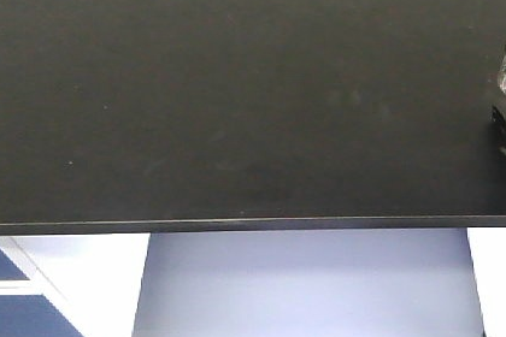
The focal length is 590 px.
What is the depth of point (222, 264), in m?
1.329
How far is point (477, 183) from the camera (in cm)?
58.5
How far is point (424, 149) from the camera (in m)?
0.609
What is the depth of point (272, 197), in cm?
57.4
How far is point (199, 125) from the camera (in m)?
0.628
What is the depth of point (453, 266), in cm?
133.3
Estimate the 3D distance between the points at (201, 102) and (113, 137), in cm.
9.7
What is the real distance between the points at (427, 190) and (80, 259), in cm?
56.9
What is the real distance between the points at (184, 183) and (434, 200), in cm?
24.4
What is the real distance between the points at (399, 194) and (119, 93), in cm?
32.3
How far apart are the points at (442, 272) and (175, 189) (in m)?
0.904
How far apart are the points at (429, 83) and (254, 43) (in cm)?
20.9
